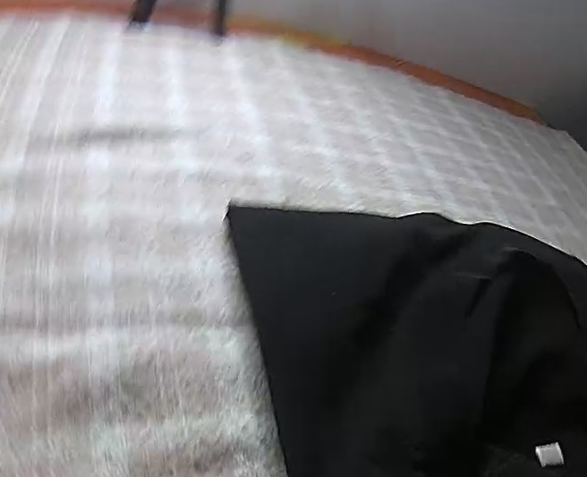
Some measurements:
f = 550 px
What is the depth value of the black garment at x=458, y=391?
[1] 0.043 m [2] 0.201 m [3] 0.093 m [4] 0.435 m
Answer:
[2] 0.201 m
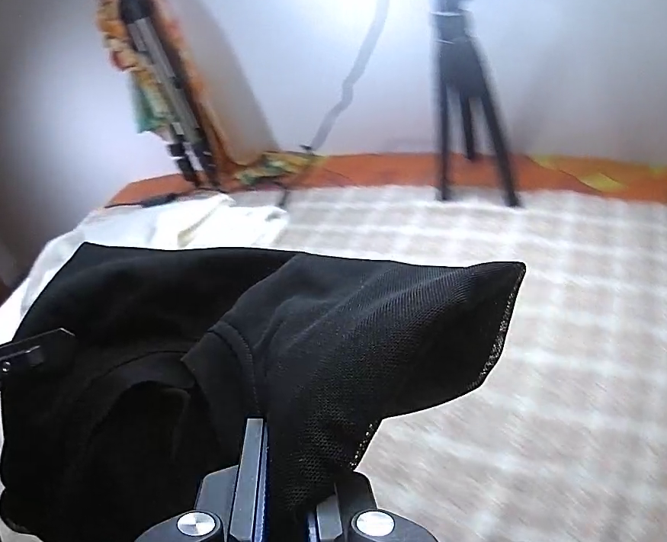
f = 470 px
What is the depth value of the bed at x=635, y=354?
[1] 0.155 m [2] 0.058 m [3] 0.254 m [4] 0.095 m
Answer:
[3] 0.254 m
